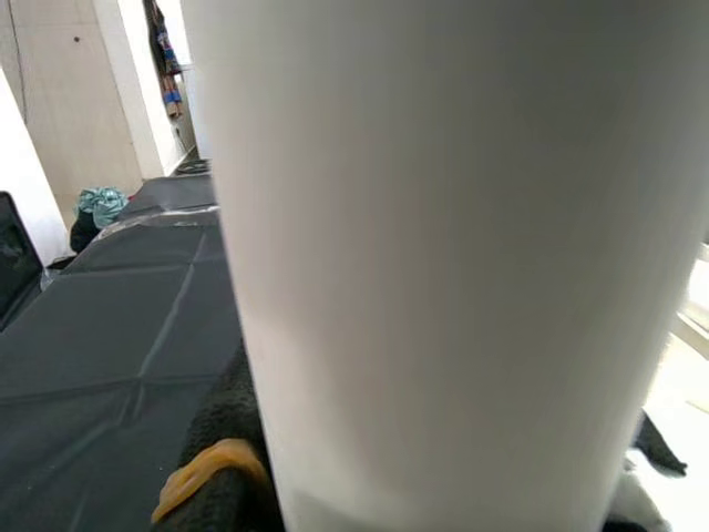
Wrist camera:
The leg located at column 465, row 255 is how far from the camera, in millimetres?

47 mm

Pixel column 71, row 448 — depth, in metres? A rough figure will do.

0.28 m

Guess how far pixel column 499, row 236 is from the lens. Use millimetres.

46 mm

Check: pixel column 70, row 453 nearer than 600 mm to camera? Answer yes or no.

yes

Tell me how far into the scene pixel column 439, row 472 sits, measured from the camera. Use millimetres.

63 mm

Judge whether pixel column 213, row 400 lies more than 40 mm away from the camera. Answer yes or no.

yes

